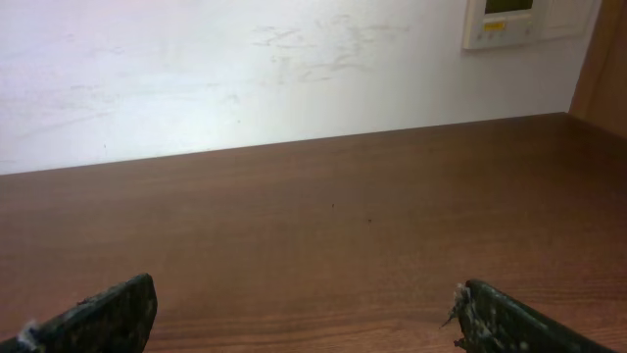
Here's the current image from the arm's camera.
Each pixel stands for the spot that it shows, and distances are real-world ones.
Operator: What is the Euclidean distance between the spot at (x=301, y=213) and the spot at (x=47, y=15)?
Robot: 20 in or so.
Operator: What is the Euclidean distance between the spot at (x=443, y=37) and the spot at (x=207, y=86)?
Robot: 17 in or so.
Operator: What is the Euclidean distance between the spot at (x=18, y=270) and the spot at (x=162, y=303)?
Robot: 8 in or so.
Operator: Is the spot at (x=162, y=303) farther from the camera than the spot at (x=207, y=86), or is it the other way around?
Robot: Farther: the spot at (x=207, y=86)
